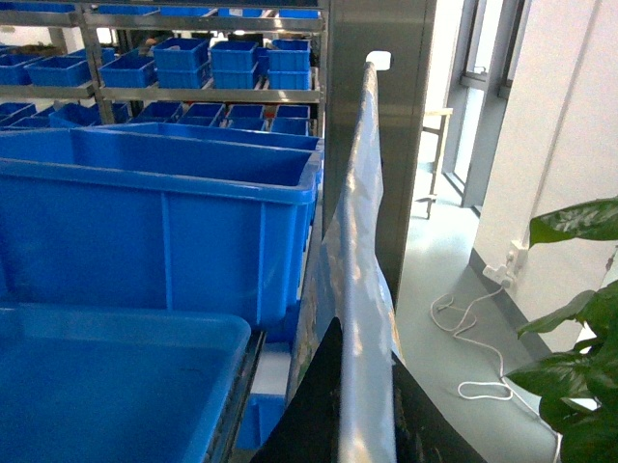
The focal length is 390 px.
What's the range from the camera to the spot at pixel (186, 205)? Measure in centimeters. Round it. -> 38
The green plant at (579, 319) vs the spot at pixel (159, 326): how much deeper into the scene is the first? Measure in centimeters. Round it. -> 47
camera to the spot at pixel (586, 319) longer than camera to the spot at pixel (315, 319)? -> Yes.
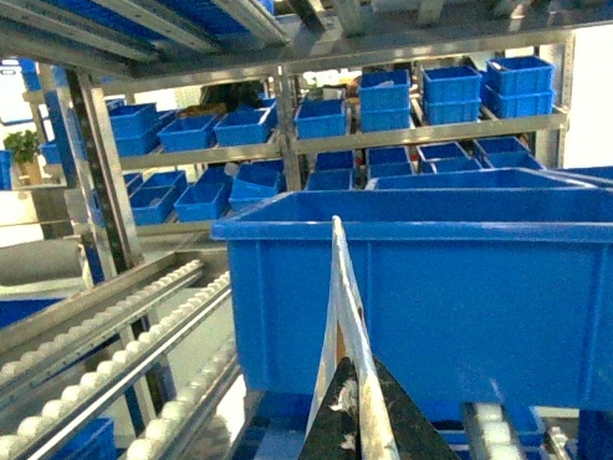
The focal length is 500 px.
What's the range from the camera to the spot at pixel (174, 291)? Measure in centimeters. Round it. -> 106
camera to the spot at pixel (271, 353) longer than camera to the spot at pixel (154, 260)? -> No.
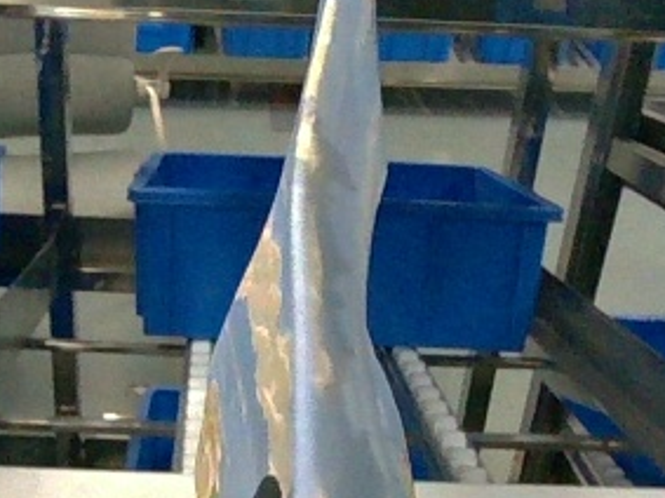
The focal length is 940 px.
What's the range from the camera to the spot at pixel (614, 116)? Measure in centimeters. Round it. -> 129
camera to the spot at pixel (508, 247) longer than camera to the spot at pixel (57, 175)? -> No.
